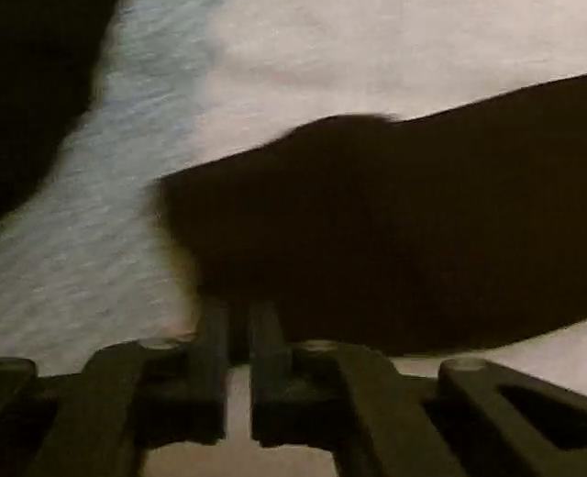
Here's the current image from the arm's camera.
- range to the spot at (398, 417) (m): 0.085
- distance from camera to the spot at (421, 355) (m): 0.221
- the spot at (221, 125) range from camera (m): 0.228
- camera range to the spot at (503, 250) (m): 0.235
